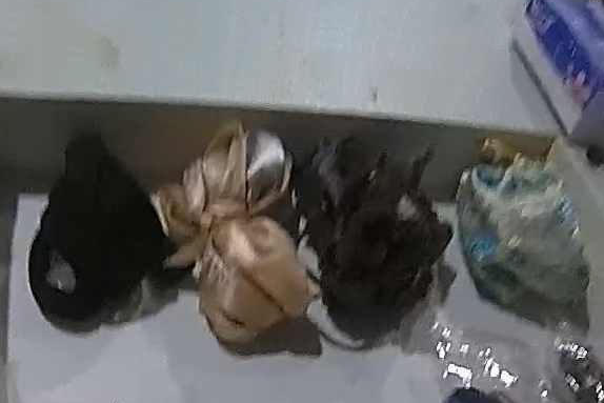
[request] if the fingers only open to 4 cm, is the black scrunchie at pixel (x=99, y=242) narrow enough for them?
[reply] No
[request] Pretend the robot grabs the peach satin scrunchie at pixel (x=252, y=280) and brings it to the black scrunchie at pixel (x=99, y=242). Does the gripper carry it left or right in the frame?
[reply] left
